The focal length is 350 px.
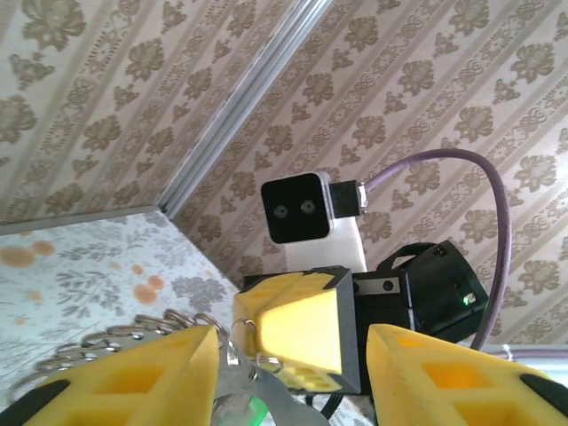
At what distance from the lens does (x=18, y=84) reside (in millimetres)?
384

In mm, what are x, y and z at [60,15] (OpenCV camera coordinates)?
(-243, -213, 368)

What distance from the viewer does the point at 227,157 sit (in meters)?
0.807

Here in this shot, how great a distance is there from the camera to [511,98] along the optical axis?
0.624 metres

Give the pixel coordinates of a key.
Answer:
(280, 404)

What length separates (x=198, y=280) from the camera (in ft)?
2.242

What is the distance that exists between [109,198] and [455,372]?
0.715m

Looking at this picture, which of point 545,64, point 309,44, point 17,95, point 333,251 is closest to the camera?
point 333,251

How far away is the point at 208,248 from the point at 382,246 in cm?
41.4

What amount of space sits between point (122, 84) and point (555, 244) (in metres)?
0.783

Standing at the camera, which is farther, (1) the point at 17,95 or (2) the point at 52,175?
(2) the point at 52,175

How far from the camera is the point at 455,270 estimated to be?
245 millimetres

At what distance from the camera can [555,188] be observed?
0.620 metres

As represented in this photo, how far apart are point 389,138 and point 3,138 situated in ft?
2.033

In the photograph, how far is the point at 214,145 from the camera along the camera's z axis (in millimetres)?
794

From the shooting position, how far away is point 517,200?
639 mm

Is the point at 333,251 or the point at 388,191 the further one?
the point at 388,191

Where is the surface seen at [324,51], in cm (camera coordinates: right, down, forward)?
(7.7, -33.5, 71.4)
